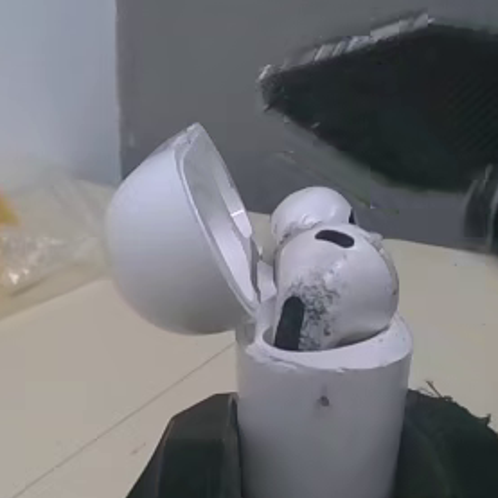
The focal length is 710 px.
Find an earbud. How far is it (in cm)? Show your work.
Pixel: (337, 281)
Edges: (277, 286), (398, 286)
Span in pixels = 398 - 277 = 121 px
True span ≈ 1.3 cm
Depth = focal length * true span / span in pixels = 710 * 1.3 / 121 = 7.6 cm
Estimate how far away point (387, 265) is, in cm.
7.7
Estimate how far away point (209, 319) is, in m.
0.082
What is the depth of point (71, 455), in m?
0.329
